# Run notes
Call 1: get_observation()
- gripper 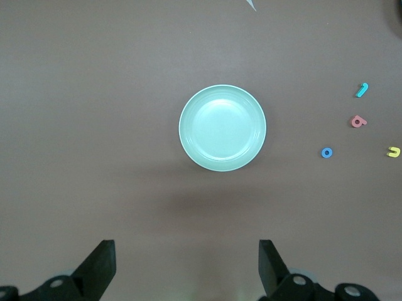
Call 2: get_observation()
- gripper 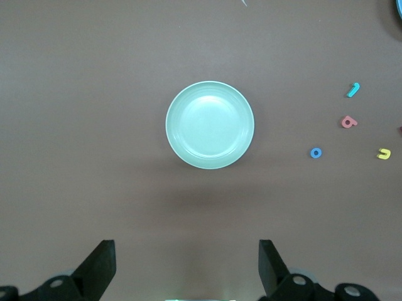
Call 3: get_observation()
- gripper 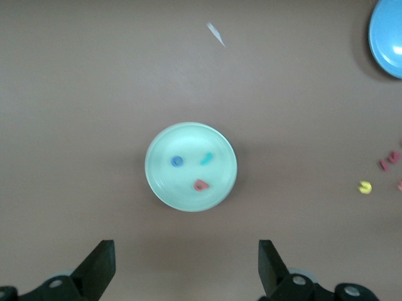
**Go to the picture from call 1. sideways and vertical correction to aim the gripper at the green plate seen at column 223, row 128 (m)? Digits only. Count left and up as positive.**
(-0.057, +0.083)

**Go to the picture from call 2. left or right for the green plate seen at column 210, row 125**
right

